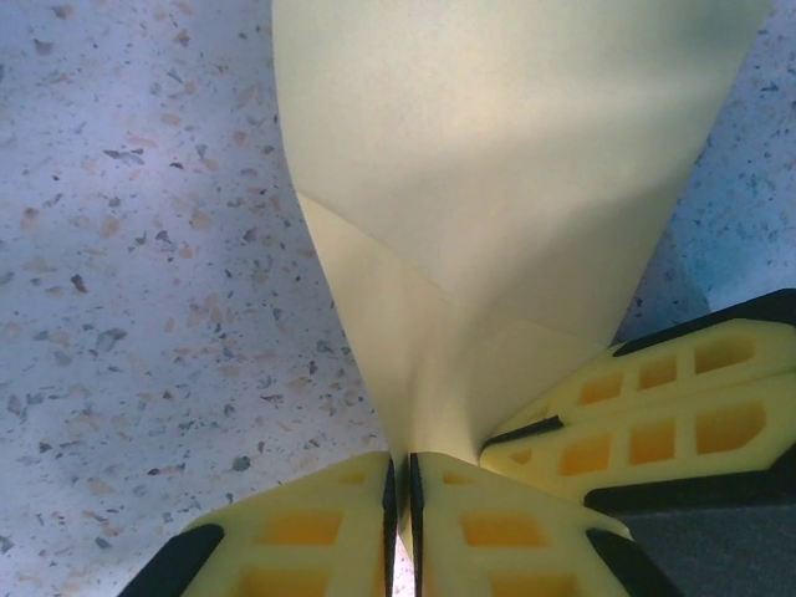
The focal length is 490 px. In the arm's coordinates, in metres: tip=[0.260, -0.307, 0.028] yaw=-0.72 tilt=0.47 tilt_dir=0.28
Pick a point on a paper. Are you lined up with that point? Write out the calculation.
Paper: at (499, 187)
Going straight down, the gripper lands at: (397, 464)
Gap right in the image ≈ 0.025 m
Gap up in the image ≈ 0.058 m
Image right, in the arm's axes = (cos(yaw), sin(yaw)) = (cos(-0.72), sin(-0.72)) = (0.752, -0.659)
Image up, in the arm's axes = (-sin(yaw), cos(yaw)) = (0.659, 0.752)
Move = gap right * image right + gap up * image up = 0.025 * (0.752, -0.659) + 0.058 * (0.659, 0.752) = (0.057, 0.027) m
Target = tip + move = (0.260, -0.307) + (0.057, 0.027) = (0.317, -0.280) m
Distance to move = sqrt(0.057^2 + 0.027^2) = 0.063 m
Lined up (within 0.02 m)? 0.063 >= 0.02, so no
